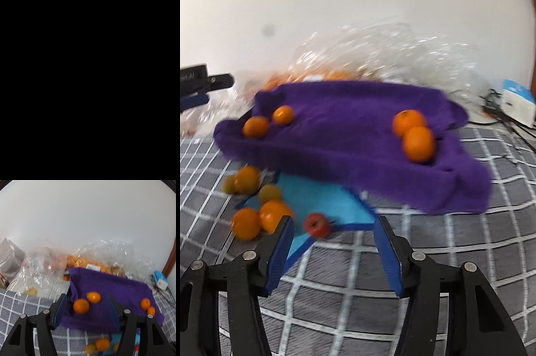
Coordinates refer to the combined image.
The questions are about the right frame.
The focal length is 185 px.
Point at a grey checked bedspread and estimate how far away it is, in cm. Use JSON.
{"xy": [465, 253], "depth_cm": 12.0}
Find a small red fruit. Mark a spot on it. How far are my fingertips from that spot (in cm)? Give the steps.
Where the fingertips would meet: pixel (335, 223), depth ≈ 12.9 cm
Small red fruit: pixel (317, 224), depth ≈ 15.1 cm
Forward = object depth - fingertip depth = 15.1 - 12.9 = 2.2 cm
Right of the fingertips ≈ -1.5 cm
Down from the fingertips ≈ 0.7 cm
Total distance = √(forward² + right² + down²) = √(2.2² + (-1.5)² + 0.7²) = 2.8 cm
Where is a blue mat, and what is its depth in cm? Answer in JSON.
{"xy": [327, 206], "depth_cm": 18.2}
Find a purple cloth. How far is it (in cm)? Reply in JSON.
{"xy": [345, 143], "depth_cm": 23.9}
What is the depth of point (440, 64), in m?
0.296
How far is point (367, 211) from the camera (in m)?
0.171
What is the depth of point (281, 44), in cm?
41.5
